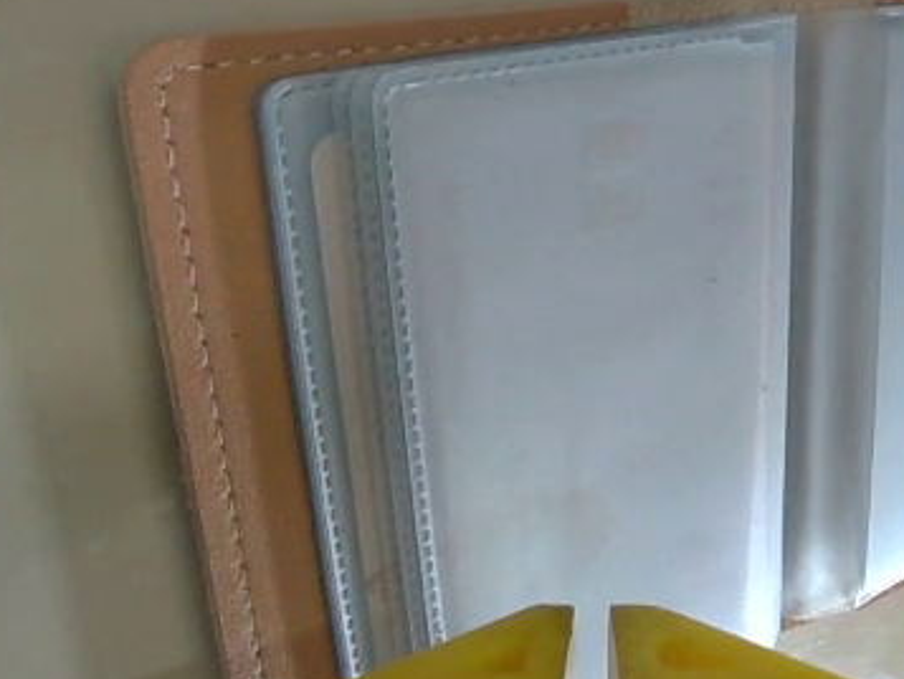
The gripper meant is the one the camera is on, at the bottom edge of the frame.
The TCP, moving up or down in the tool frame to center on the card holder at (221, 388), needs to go 16 millimeters up.
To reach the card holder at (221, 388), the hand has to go left.
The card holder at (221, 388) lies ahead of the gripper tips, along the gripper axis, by 21 millimeters.
